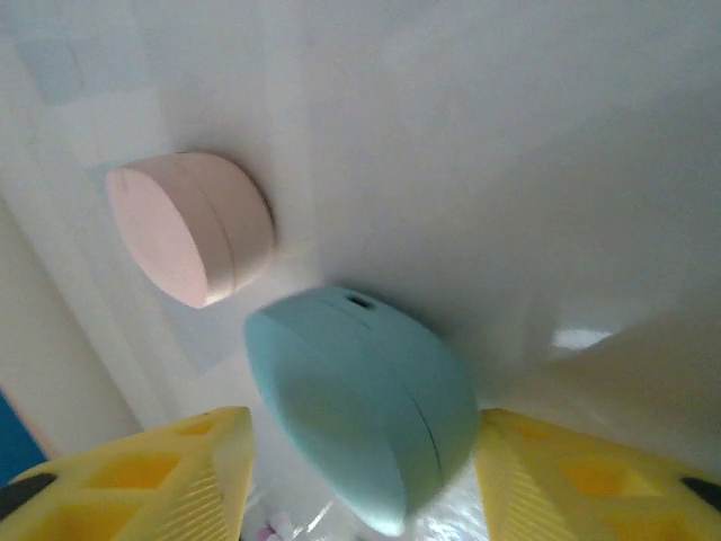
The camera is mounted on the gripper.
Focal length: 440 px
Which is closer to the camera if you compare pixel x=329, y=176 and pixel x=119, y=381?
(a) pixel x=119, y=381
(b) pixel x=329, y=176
b
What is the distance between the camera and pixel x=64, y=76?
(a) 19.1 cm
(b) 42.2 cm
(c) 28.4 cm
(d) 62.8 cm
a
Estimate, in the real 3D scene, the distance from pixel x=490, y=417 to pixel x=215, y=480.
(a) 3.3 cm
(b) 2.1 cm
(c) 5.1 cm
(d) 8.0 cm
c
